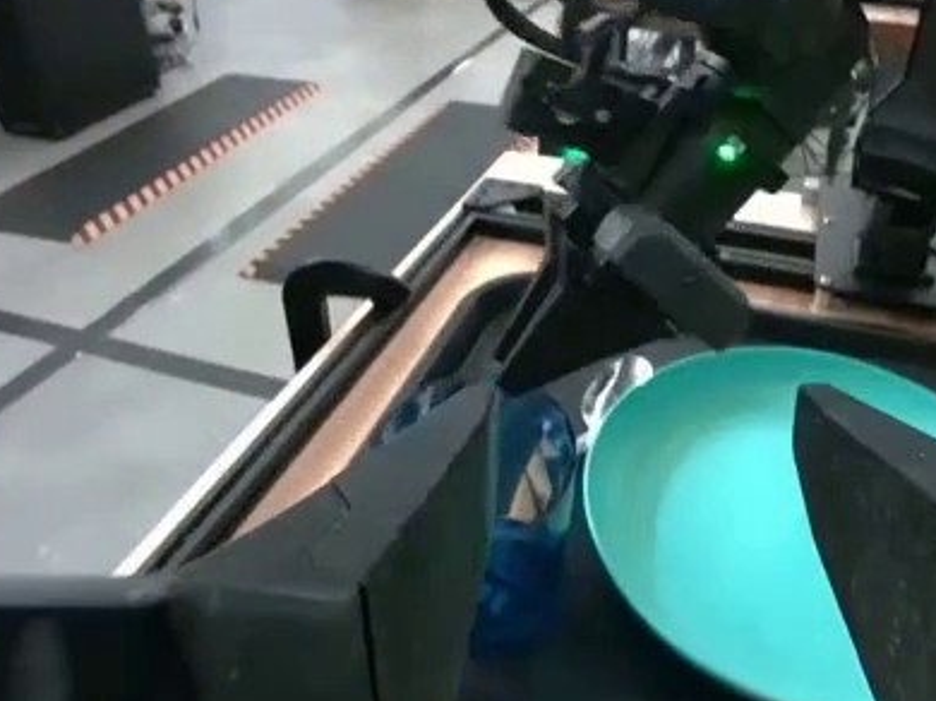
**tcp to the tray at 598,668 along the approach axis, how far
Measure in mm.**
190

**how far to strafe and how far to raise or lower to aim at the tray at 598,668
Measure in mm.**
5 left / 243 down

